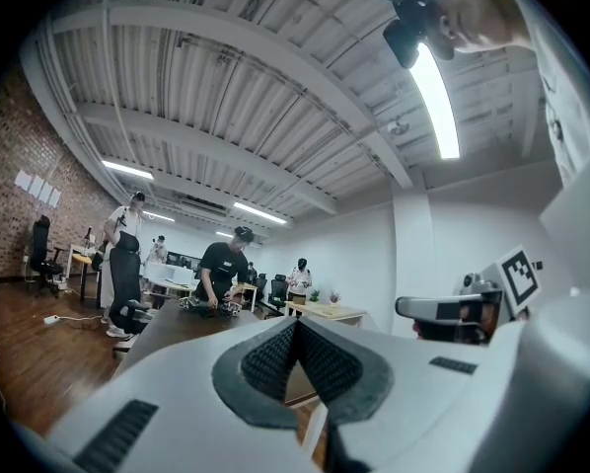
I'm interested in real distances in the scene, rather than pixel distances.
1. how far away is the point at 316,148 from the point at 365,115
97cm
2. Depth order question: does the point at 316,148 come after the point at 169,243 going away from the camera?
nope
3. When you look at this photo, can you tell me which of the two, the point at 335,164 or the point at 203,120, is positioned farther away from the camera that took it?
the point at 335,164
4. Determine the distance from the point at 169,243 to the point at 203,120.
503cm
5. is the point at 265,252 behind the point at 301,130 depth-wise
yep
